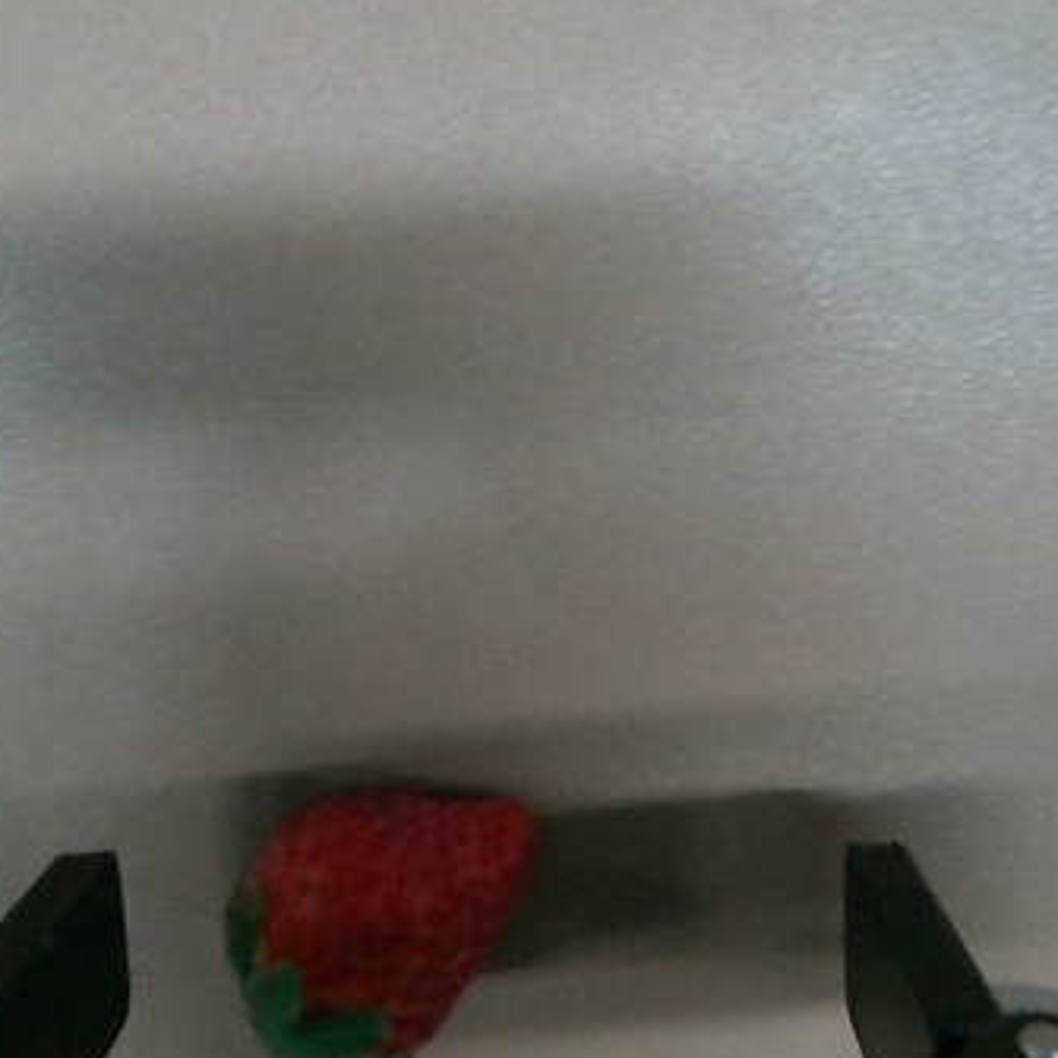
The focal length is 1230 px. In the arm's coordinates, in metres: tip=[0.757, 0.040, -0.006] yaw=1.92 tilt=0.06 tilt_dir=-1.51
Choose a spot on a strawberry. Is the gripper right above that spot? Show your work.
Strawberry: at (374, 904)
Going straight down, the gripper lands at: (486, 866)
Offset right in the image ≈ -0.010 m
Offset up in the image ≈ 0.006 m, after correcting for the viewing angle (in raw pixels, the point is below the landing spot)
Image right, in the arm's axes = (cos(yaw), sin(yaw)) = (cos(1.92), sin(1.92)) = (-0.342, 0.940)
Image up, in the arm's axes = (-sin(yaw), cos(yaw)) = (-0.940, -0.342)
Move = offset right × image right + offset up × image up = -0.010 × (-0.342, 0.940) + 0.006 × (-0.940, -0.342) = (-0.002, -0.011) m
Goal = tip + move = (0.757, 0.040) + (-0.002, -0.011) = (0.755, 0.029) m
Length of the move = √((-0.002)² + (-0.011)²) = 0.011 m
Lined up (within 0.02 m)? 0.011 < 0.02, so yes
